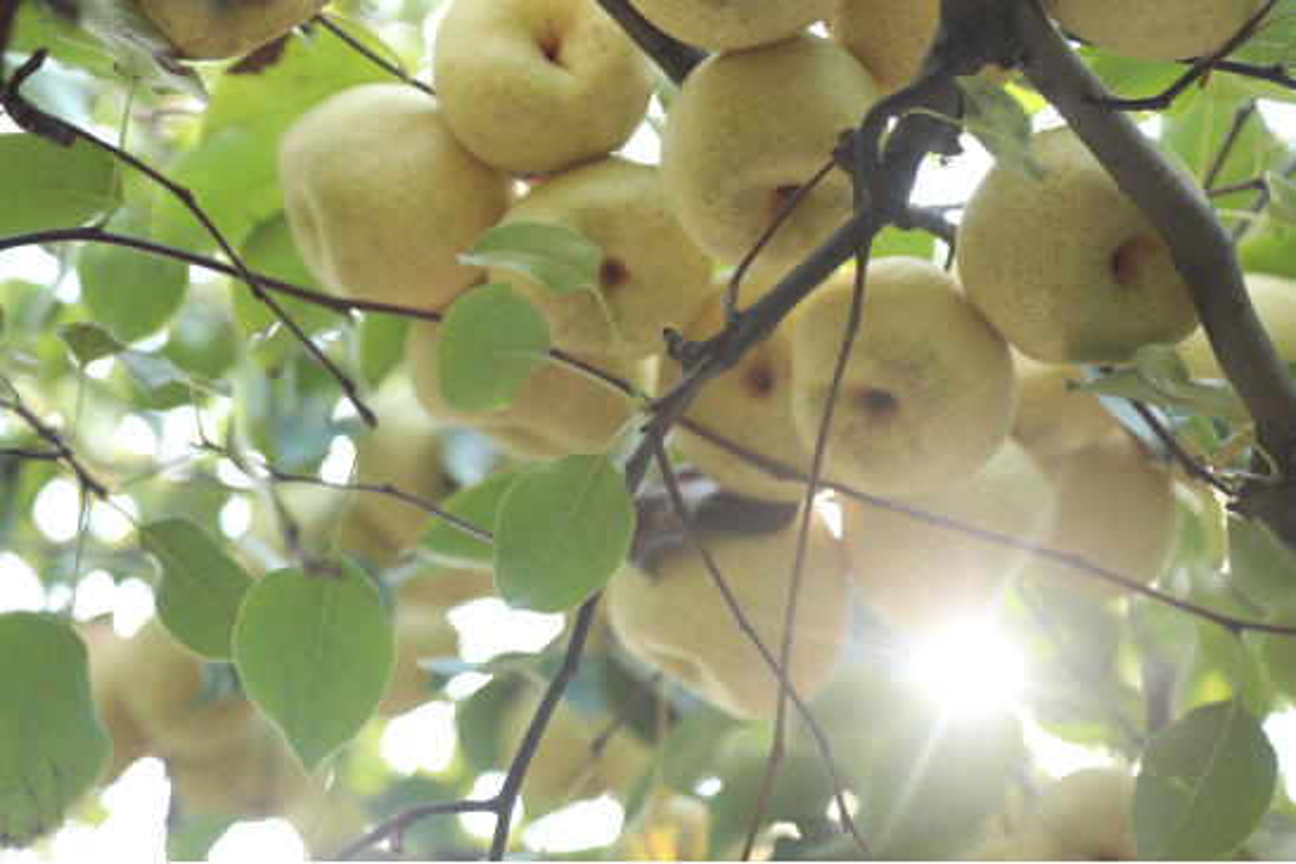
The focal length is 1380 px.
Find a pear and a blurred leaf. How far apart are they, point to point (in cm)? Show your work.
Pear: pixel (1072, 261), depth ~ 44.2 cm
Blurred leaf: pixel (316, 656), depth ~ 47.7 cm
Gap in the image plane ~ 28.4 cm
Depth gap = 47.7 - 44.2 = 3.5 cm
Straight-line distance = sqrt(gap in the image plane**2 + depth gap**2) = sqrt(28.4**2 + 3.5**2) = 28.6 cm
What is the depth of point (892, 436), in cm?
49.3
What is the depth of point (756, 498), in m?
0.606
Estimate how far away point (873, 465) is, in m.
0.499
